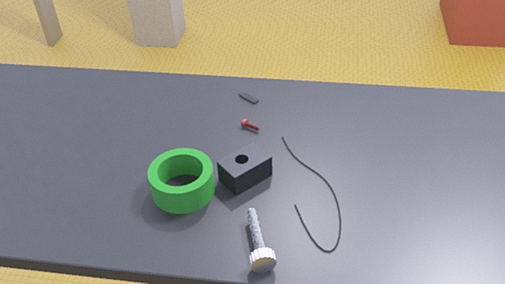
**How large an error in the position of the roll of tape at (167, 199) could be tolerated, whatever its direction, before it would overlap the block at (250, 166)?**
1 cm

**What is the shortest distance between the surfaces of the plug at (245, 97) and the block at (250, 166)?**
16 cm

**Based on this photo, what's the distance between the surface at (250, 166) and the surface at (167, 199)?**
14 cm

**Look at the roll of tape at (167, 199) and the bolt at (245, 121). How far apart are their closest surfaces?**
13 cm

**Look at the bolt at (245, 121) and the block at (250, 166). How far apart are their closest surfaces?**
7 cm

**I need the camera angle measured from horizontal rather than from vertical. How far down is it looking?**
41°

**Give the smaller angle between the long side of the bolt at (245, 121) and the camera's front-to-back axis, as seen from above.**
53°

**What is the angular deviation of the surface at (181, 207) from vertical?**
0°

